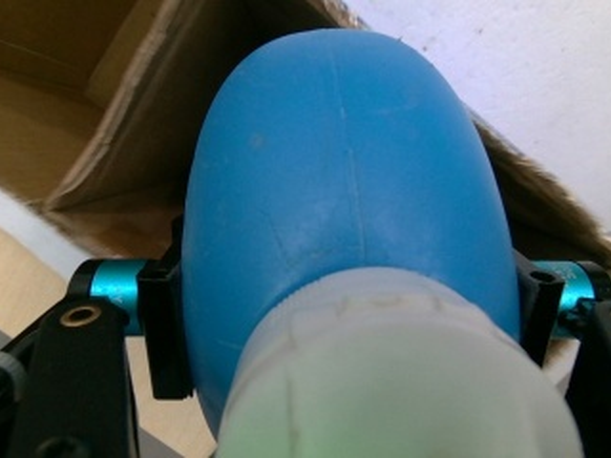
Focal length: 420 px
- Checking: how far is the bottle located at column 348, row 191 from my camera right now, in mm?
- The camera is 85 mm from the bottle located at column 348, row 191.
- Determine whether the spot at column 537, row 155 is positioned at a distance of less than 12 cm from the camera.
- No
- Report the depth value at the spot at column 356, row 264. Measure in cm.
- Somewhere near 8.0 cm.
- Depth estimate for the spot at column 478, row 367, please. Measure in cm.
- Roughly 5.9 cm from the viewpoint.
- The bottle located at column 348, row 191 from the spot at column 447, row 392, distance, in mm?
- approx 42 mm
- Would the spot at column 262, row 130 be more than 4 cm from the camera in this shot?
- Yes
